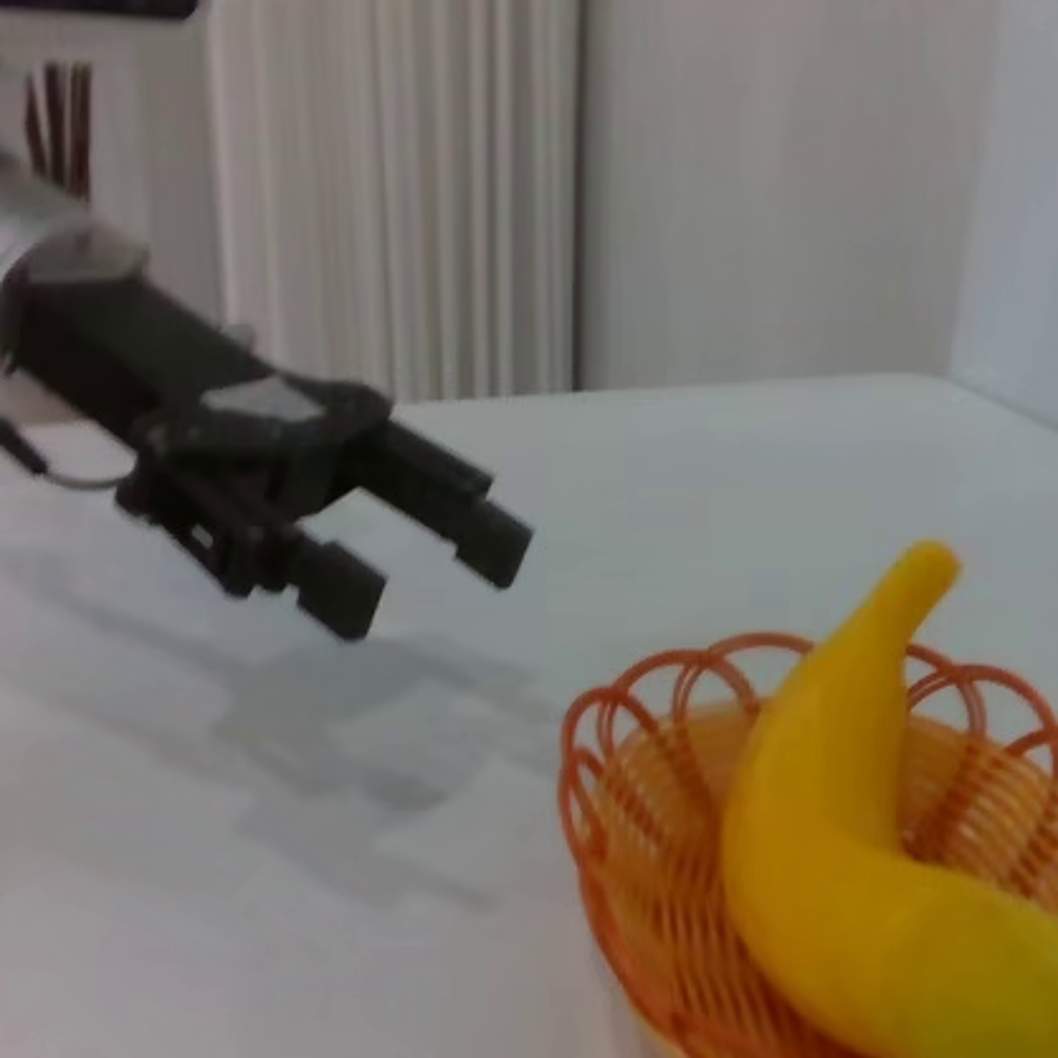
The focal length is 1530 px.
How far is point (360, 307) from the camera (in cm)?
185.3
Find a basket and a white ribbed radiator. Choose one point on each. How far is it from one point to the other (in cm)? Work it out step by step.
Basket: at (1011, 811), depth ≈ 35.6 cm
White ribbed radiator: at (391, 132), depth ≈ 177.9 cm
Offset across the image ≈ 67.0 cm
Depth offset = 177.9 − 35.6 = 142.3 cm
Straight-line distance = √(offset across the image² + depth offset²) = √(67.0² + 142.3²) = 157.3 cm
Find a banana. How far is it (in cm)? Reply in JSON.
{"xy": [942, 975], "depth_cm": 24.9}
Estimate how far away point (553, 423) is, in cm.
74.8
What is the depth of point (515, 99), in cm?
179.3
